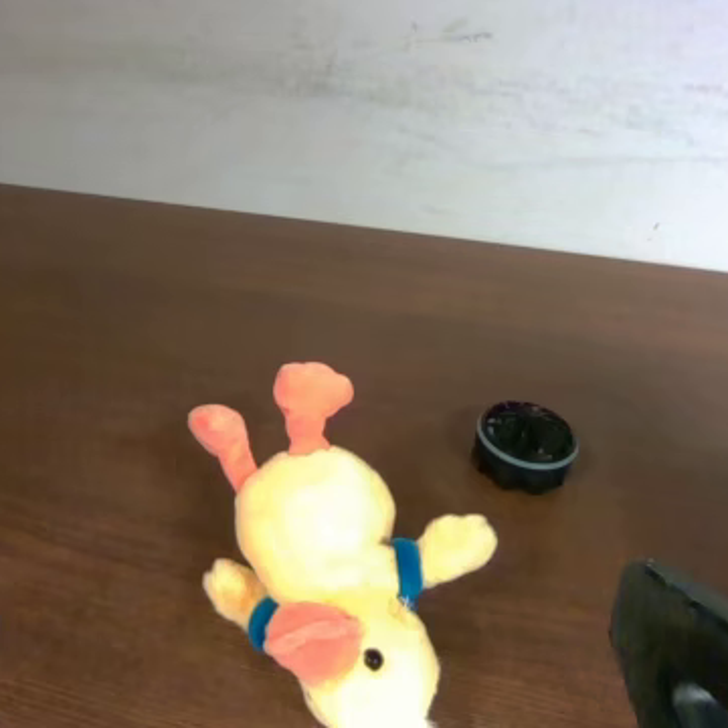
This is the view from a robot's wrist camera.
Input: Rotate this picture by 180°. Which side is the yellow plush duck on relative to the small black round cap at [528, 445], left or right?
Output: right
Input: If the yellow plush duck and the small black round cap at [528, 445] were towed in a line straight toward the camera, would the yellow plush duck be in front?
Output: yes
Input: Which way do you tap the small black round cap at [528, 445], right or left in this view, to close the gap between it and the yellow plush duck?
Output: left
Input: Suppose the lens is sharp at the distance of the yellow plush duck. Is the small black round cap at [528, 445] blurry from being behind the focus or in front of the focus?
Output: behind the focus
